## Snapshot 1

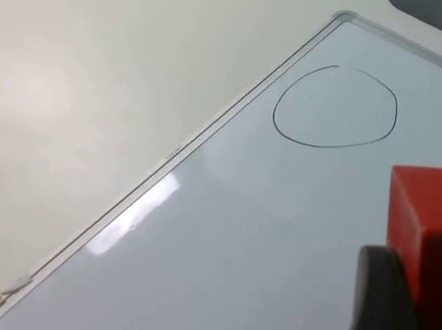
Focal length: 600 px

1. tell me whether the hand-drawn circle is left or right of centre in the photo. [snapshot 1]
Right
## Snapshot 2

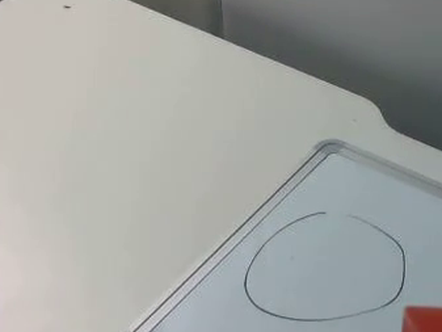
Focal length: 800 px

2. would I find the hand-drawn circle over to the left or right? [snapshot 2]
Right
